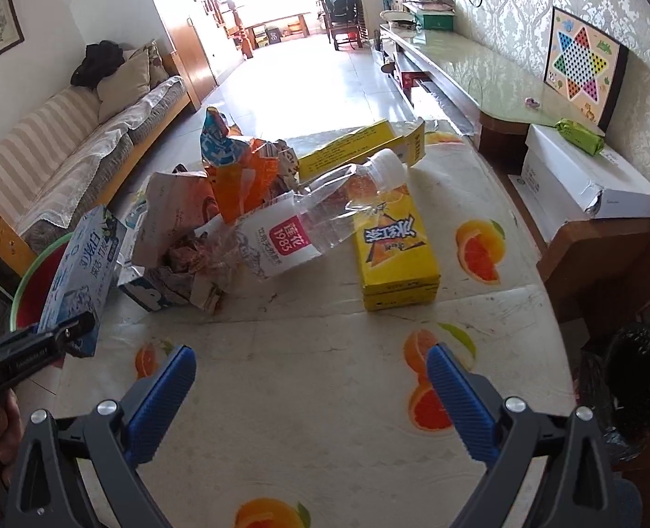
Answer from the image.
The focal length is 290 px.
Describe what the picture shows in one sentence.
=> A gripper with two blue pads reaches over a fruit-patterned table holding a clear plastic bottle, crumpled wrappers and empty boxes, with a sofa and a long cabinet in the room beyond.
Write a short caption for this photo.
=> Empty packaging piled on a table
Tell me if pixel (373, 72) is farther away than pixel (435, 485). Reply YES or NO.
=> YES.
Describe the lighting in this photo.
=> Bright daylight glare on the far floor
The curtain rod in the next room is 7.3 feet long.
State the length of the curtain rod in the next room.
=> The curtain rod is 7.3 feet long.
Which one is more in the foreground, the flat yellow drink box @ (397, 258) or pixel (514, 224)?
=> The flat yellow drink box @ (397, 258), by the look of it.
